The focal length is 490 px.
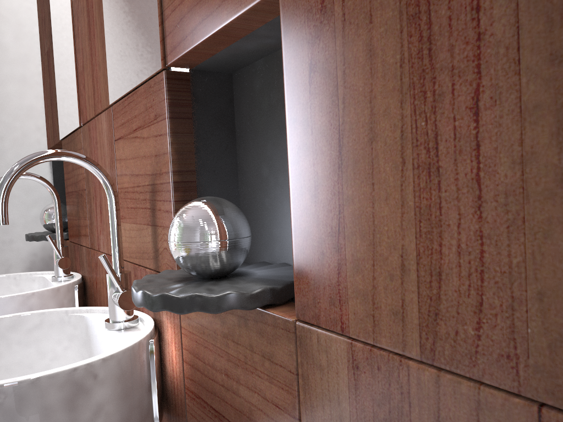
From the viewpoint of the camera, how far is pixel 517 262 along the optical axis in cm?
28

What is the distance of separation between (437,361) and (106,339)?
25.3 inches

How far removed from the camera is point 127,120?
0.91 meters

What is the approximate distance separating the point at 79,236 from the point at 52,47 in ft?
2.07

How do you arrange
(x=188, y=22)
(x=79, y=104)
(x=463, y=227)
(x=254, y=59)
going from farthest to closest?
(x=79, y=104) → (x=254, y=59) → (x=188, y=22) → (x=463, y=227)

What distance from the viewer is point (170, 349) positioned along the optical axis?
2.61ft

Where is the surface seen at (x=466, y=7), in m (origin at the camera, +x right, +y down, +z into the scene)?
(0.11, -0.12, 0.30)

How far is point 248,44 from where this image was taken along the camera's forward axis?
646 millimetres

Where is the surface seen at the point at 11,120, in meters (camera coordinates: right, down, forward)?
(-0.96, -0.32, 1.73)

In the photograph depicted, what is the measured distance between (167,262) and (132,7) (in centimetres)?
44

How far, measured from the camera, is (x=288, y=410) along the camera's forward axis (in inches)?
19.7

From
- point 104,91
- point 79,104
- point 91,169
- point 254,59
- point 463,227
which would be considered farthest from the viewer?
point 79,104

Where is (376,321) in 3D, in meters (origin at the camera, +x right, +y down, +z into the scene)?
(0.07, 0.09, 0.38)

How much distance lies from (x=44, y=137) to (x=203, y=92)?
4.14ft

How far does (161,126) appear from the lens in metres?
0.76

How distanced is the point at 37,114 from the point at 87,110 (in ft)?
2.37

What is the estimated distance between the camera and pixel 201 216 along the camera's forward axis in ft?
1.86

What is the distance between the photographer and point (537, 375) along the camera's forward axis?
0.27m

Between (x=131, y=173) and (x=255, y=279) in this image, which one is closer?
(x=255, y=279)

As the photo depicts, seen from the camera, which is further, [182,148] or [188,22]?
[182,148]

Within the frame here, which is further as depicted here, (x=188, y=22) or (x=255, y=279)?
(x=188, y=22)

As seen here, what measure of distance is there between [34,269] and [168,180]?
4.19ft

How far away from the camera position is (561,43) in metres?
0.25
